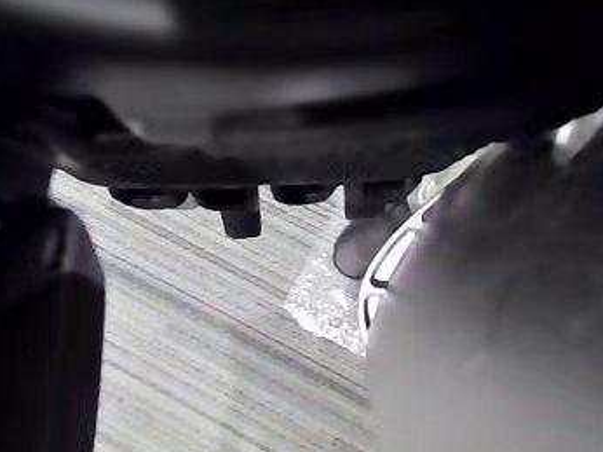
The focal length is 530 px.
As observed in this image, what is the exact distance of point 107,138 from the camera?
6.2 cm

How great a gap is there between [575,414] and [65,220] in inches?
2.96

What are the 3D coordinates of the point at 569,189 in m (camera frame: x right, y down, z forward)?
(0.043, -0.005, 0.092)

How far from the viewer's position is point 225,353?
628mm

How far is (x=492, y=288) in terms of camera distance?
0.308 ft

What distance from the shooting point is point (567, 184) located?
0.09 meters

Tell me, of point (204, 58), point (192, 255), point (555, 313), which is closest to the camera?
point (204, 58)

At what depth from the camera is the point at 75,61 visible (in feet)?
0.18

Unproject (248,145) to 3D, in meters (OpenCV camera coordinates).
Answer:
(-0.006, -0.009, 0.065)

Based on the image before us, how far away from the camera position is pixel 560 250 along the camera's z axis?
3.44 inches

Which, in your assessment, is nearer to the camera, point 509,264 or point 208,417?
point 509,264

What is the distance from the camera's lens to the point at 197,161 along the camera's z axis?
0.07m

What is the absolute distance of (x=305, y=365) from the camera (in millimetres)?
635

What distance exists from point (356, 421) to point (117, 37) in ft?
2.14

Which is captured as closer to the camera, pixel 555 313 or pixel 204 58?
pixel 204 58

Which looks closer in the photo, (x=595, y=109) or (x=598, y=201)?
(x=595, y=109)

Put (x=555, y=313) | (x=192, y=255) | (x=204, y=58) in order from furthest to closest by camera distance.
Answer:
(x=192, y=255)
(x=555, y=313)
(x=204, y=58)

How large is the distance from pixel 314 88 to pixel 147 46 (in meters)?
0.02

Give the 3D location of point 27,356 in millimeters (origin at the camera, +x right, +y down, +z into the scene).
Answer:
(-33, 15, 57)

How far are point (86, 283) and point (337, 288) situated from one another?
49.2 centimetres

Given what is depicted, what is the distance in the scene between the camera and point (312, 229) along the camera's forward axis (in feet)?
2.05

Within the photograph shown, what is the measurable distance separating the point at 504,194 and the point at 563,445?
45mm

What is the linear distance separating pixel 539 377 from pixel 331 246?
0.50 metres
